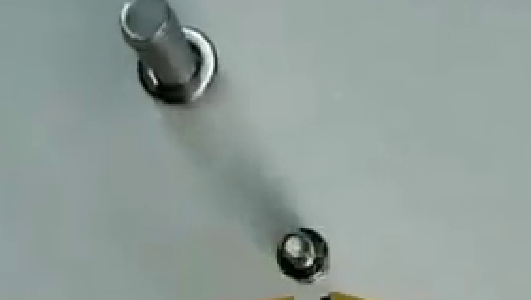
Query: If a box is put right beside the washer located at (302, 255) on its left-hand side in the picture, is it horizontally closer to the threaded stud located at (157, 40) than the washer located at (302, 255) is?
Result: yes
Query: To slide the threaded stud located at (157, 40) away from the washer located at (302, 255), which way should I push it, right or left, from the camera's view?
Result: left
